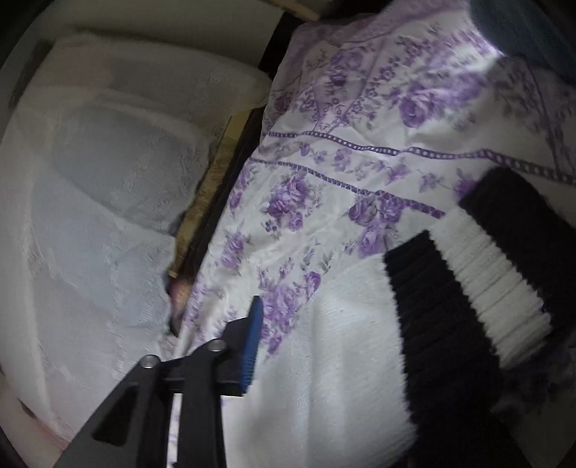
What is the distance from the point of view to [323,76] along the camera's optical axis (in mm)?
177

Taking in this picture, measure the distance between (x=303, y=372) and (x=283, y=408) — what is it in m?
0.027

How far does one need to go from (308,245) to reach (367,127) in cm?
9.2

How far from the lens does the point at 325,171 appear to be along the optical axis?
0.532ft

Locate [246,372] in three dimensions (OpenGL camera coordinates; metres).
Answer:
(-0.014, -0.045, -0.064)

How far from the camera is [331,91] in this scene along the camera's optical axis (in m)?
0.166

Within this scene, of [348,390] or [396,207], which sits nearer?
[348,390]

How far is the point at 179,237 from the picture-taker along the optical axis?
0.458 meters

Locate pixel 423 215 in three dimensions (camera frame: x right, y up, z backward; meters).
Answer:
(0.055, 0.008, -0.081)

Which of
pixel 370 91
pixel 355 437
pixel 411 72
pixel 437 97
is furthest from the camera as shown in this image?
pixel 370 91

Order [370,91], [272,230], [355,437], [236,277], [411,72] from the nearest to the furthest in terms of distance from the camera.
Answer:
1. [355,437]
2. [411,72]
3. [370,91]
4. [272,230]
5. [236,277]

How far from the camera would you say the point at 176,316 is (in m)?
0.505

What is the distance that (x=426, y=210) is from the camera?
80 millimetres

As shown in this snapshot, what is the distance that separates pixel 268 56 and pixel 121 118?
1.246 feet

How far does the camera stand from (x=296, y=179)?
0.182m

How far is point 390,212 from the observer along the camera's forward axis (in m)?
0.099

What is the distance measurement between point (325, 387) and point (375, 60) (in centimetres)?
21.7

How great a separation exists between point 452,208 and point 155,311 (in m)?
0.598

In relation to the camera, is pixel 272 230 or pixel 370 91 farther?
pixel 272 230

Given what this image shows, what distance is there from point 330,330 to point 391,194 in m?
0.072

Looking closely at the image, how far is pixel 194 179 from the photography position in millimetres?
445

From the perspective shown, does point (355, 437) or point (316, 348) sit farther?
point (316, 348)

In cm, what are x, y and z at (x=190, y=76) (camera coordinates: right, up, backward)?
(-23.6, 38.3, -41.7)
